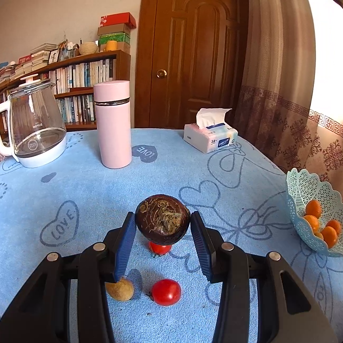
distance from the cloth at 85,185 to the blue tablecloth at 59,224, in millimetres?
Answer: about 88 millimetres
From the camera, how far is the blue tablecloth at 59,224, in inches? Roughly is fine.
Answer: about 7 inches
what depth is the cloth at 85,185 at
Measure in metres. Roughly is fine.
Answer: about 0.25 metres
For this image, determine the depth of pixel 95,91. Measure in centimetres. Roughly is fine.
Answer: about 22 centimetres
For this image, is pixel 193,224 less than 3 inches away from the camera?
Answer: no
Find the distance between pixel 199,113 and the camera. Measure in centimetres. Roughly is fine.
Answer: about 36 centimetres
